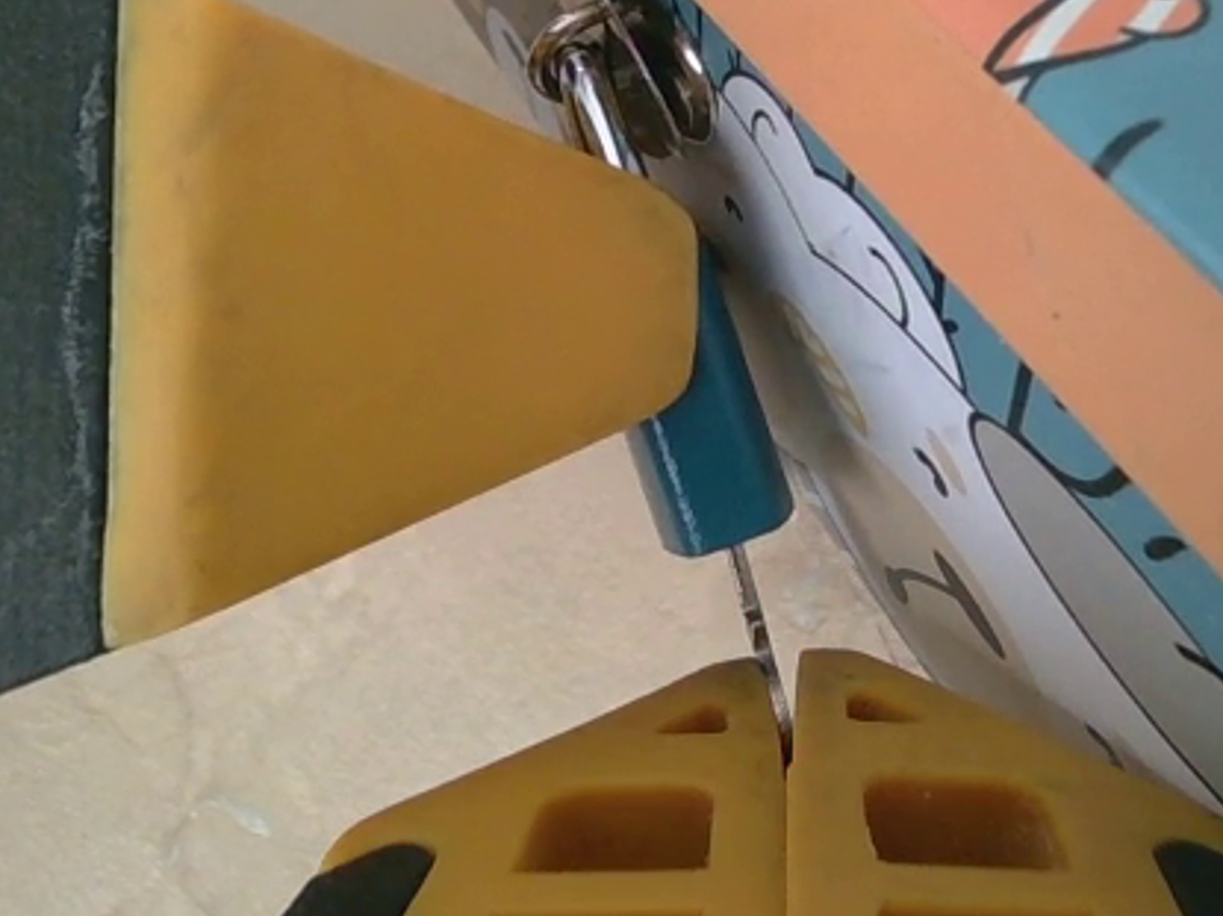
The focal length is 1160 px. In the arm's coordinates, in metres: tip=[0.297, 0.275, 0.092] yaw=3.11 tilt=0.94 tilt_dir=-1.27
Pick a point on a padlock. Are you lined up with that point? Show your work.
Padlock: pixel (717, 446)
Going straight down, the gripper lands at: (1028, 738)
Gap right in the image ≈ 0.002 m
Gap up in the image ≈ 0.017 m
Image right, in the arm's axes = (cos(yaw), sin(yaw)) = (cos(3.11), sin(3.11)) = (-1.000, 0.032)
Image up, in the arm's axes = (-sin(yaw), cos(yaw)) = (-0.032, -1.000)
Move = gap right × image right + gap up × image up = 0.002 × (-1.000, 0.032) + 0.017 × (-0.032, -1.000) = (-0.003, -0.017) m
Goal = tip + move = (0.297, 0.275) + (-0.003, -0.017) = (0.294, 0.258) m
Distance to move = √((-0.003)² + (-0.017)²) = 0.017 m
Lined up (within 0.02 m)? 0.017 < 0.02, so yes
